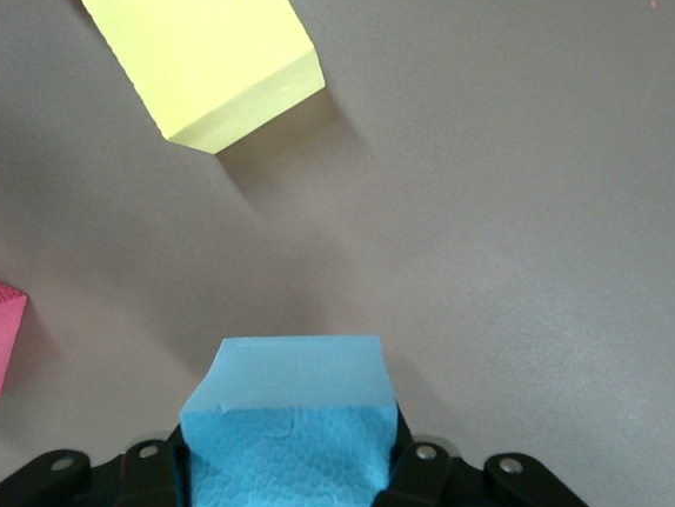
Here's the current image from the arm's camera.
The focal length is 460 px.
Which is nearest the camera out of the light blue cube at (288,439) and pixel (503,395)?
That's the light blue cube at (288,439).
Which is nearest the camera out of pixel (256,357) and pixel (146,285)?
That's pixel (256,357).
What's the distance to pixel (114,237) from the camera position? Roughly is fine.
Depth: 225 millimetres.
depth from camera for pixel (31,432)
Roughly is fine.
Pixel (31,432) sits about 241 millimetres away.
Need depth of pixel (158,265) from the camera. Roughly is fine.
Looks like 226 millimetres.
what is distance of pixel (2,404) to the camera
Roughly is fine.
About 239 millimetres.
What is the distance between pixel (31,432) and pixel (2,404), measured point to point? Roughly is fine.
21 millimetres
